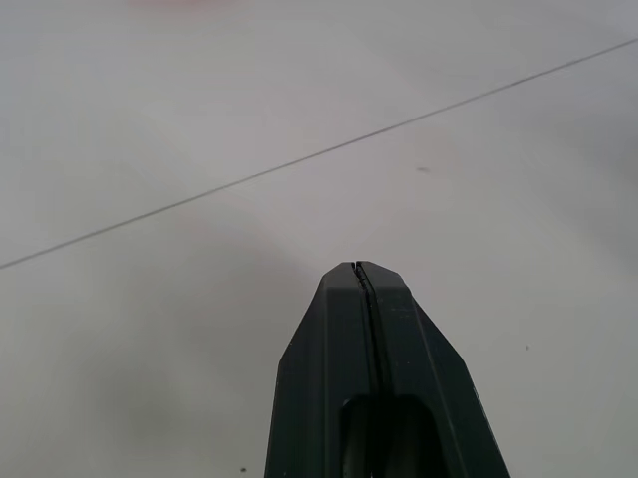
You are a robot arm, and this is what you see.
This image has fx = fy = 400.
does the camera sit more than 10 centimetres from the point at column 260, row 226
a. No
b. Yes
b
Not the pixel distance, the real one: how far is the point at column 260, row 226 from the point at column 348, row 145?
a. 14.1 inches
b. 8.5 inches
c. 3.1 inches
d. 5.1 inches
c
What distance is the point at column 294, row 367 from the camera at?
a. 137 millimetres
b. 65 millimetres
b
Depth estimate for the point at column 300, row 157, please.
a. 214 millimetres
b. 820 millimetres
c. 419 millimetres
a
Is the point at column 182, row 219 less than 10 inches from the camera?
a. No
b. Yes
b
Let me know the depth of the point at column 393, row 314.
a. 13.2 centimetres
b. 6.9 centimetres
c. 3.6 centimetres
b
